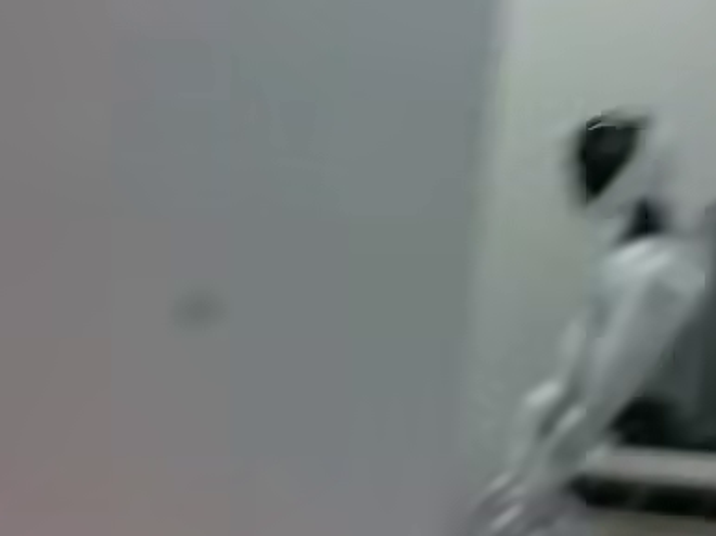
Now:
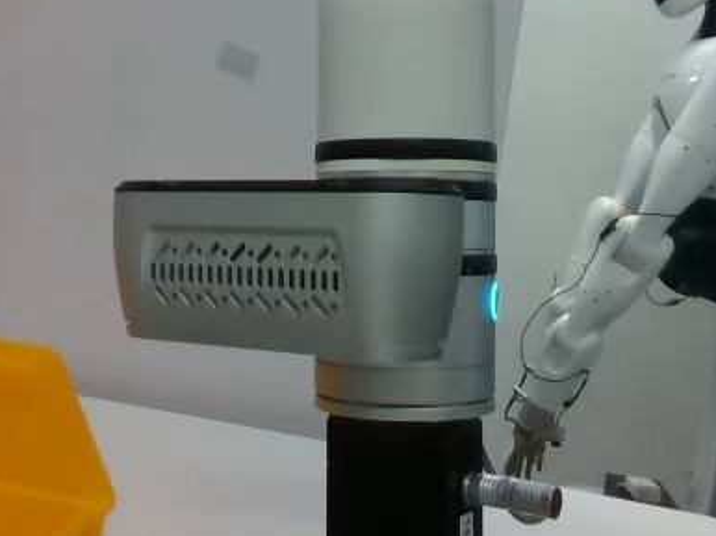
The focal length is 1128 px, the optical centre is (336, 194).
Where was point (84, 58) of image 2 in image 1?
[42, 311]
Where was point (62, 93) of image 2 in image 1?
[17, 346]
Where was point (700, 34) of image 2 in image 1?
[625, 241]
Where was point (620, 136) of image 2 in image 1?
[549, 330]
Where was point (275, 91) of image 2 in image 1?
[233, 347]
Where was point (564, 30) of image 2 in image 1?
[494, 226]
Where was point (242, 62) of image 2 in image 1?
[201, 317]
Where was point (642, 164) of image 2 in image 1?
[574, 366]
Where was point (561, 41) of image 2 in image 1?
[490, 236]
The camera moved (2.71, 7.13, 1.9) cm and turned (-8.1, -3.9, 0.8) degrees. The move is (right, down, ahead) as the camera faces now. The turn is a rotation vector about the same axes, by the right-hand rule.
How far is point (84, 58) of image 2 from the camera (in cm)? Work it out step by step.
In image 1: (42, 311)
Lens distortion: small
With the camera's turn undone = (42, 311) rotated by (8.1, 3.9, -0.8) degrees = (125, 154)
Shift in y = 154 - 58 = 96 px
Pixels from centre = 154 - 194 = -40 px
Depth = (focal length * move down - pixels from centre * move ahead) / shift = (1128 * 7.13 - (-40) * 1.9) / 96 = (8042.64 - (-76)) / 96 = 8118.64 / 96 = 84.6 cm
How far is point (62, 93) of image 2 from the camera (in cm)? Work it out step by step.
In image 1: (17, 346)
Lens distortion: small
With the camera's turn undone = (17, 346) rotated by (8.1, 3.9, -0.8) degrees = (102, 188)
Shift in y = 188 - 93 = 95 px
Pixels from centre = 188 - 194 = -6 px
Depth = (focal length * move down - pixels from centre * move ahead) / shift = (1128 * 7.13 - (-6) * 1.9) / 95 = (8042.64 - (-11.4)) / 95 = 8054.04 / 95 = 84.8 cm
